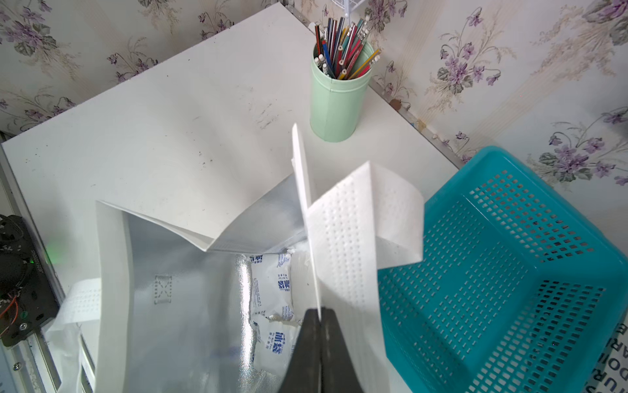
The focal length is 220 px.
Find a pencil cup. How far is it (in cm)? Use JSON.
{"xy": [337, 99], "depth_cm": 37.0}
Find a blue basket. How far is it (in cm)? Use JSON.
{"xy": [500, 315], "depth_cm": 37.7}
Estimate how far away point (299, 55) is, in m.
0.56
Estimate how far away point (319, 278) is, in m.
0.10
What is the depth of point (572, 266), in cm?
36.1
